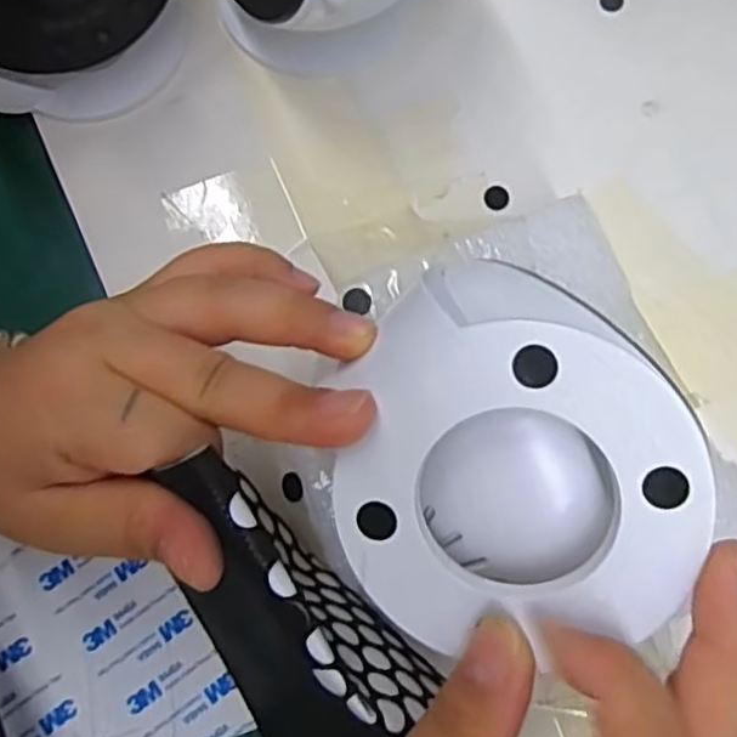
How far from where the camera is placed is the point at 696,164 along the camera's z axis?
32.2 centimetres

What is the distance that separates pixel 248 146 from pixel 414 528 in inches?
8.19

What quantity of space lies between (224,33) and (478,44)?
0.364 ft

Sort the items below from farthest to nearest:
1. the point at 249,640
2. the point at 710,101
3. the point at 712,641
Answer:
the point at 710,101, the point at 249,640, the point at 712,641

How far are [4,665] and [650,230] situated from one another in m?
0.296

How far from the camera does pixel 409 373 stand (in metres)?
0.183

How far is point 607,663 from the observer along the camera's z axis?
0.549 feet

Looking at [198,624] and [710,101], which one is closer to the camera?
[198,624]

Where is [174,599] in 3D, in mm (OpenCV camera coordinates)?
(-72, 86, 288)

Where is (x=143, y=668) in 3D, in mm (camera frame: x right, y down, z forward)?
(-82, 110, 284)

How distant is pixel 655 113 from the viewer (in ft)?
1.077

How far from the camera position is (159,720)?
0.920 feet

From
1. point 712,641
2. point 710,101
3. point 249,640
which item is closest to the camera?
point 712,641

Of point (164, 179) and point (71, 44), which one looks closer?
point (71, 44)

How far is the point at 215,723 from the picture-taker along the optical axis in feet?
0.921

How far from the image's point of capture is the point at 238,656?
0.283 meters

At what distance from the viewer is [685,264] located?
12.30 inches

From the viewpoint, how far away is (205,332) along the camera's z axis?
19.9 cm

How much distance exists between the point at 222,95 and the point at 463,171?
0.110 metres

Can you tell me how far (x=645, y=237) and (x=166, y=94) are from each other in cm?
21.1

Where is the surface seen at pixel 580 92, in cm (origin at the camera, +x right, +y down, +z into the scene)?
(9.1, -11.9, 33.0)

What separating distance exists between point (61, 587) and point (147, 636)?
0.124ft

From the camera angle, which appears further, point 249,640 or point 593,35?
point 593,35
